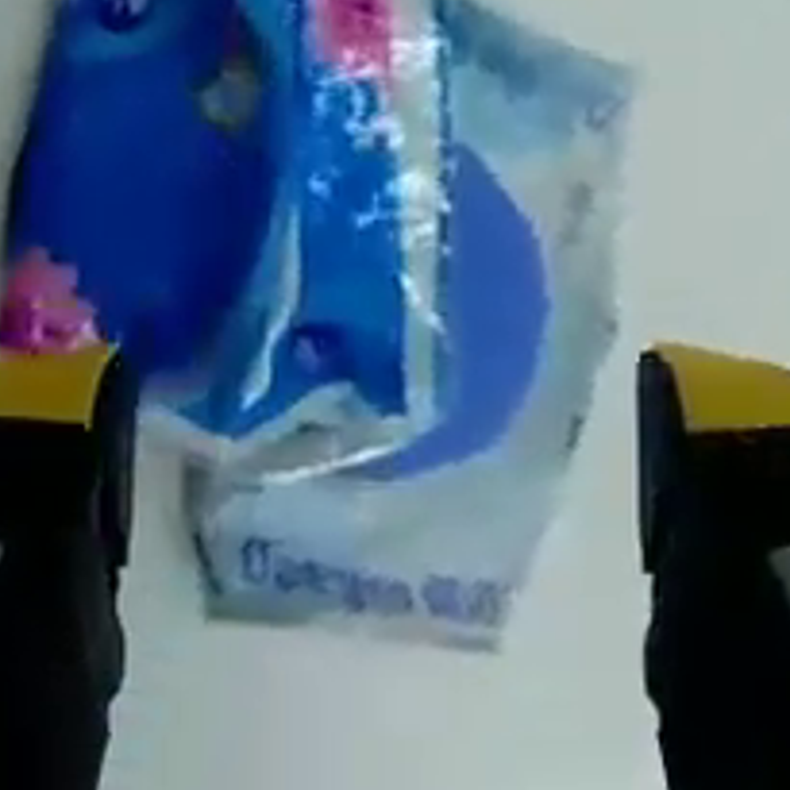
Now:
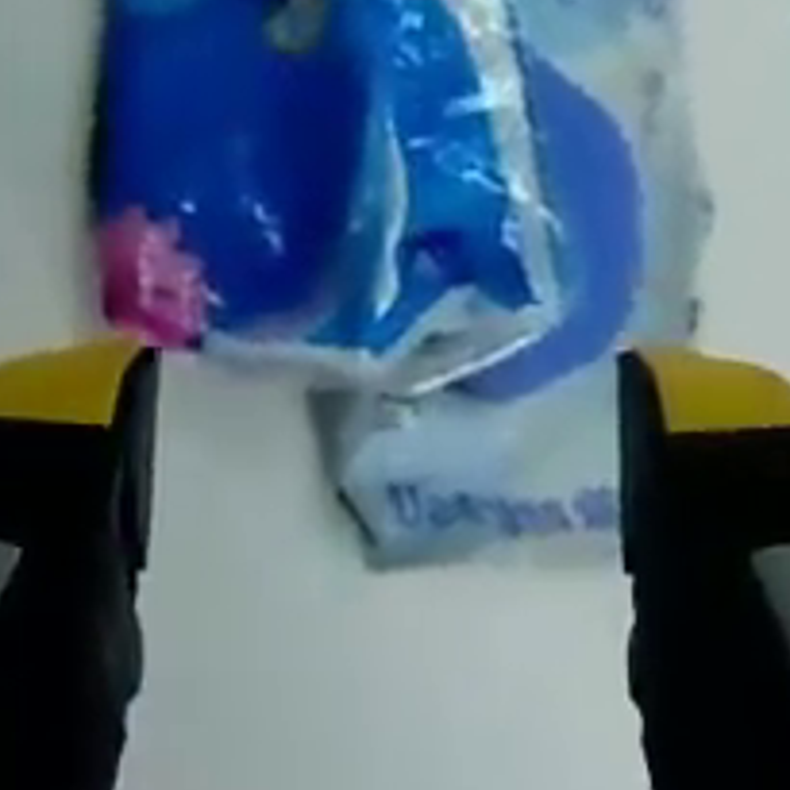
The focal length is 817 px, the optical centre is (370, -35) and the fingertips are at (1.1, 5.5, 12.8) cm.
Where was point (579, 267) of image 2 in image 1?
[459, 378]
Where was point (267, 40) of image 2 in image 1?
[200, 108]
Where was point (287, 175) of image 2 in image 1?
[190, 245]
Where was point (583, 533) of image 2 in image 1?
[426, 618]
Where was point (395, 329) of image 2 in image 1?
[260, 417]
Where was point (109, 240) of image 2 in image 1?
[12, 276]
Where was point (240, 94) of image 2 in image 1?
[162, 156]
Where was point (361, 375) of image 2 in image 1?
[219, 458]
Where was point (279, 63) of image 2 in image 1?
[208, 132]
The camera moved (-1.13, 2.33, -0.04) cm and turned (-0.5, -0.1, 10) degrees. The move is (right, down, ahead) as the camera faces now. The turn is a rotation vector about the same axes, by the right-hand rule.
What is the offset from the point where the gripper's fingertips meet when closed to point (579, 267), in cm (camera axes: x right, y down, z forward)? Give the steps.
In image 1: (459, 378)
Lens distortion: too large to triangulate
Estimated depth: about 23.0 cm
Right of the camera: about 6.3 cm
Down from the camera: about 9.2 cm
From the fingertips = (right, down, depth) - fingertips = (6.3, 9.2, 23.0) - (1.1, 5.5, 12.8) = (5.2, 3.7, 10.2) cm
Between the fingers? no
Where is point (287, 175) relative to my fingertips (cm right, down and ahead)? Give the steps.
In image 1: (190, 245)
Lens distortion: too large to triangulate
Estimated depth: about 18.9 cm
Right of the camera: about -2.0 cm
Down from the camera: about 5.0 cm
From the fingertips = (right, down, depth) - fingertips = (-2.0, 5.0, 18.9) - (1.1, 5.5, 12.8) = (-3.1, -0.5, 6.1) cm
Between the fingers? no
